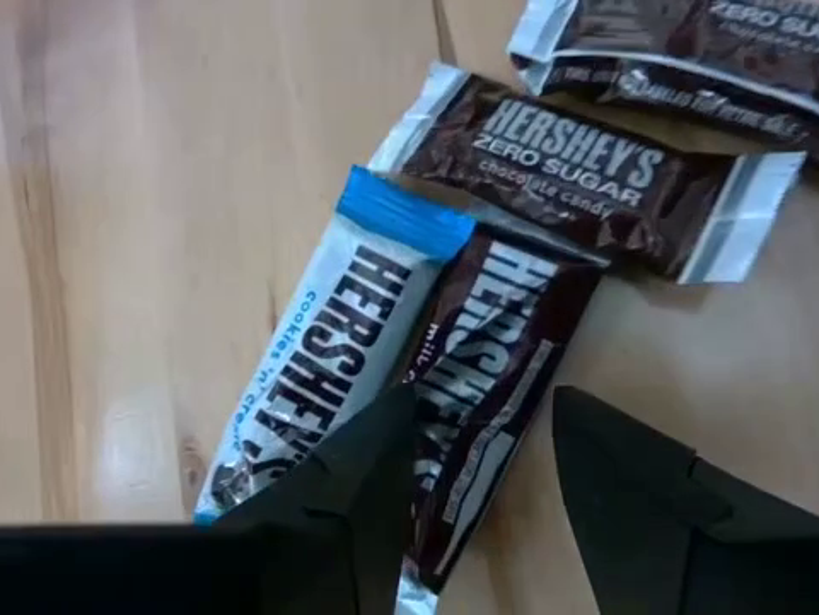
Operator: If this photo is mirrored horizontally, which side of the brown bar seen at (601, 168) will the blue-white bar seen at (331, 356) be on, right or left? Format: JSON
Robot: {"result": "right"}
Operator: Would it be false to say the brown bar seen at (601, 168) is to the right of the blue-white bar seen at (331, 356) from the camera's view? Format: JSON
Robot: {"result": "no"}
